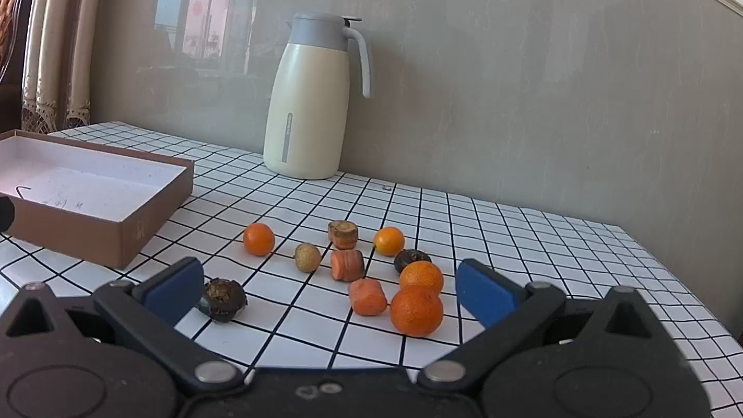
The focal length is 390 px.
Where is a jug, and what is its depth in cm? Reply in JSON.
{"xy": [310, 92], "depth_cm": 61.6}
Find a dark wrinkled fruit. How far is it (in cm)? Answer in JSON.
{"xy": [223, 300], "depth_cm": 27.1}
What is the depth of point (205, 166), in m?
0.64
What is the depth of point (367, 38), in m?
0.69
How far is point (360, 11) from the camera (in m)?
0.69
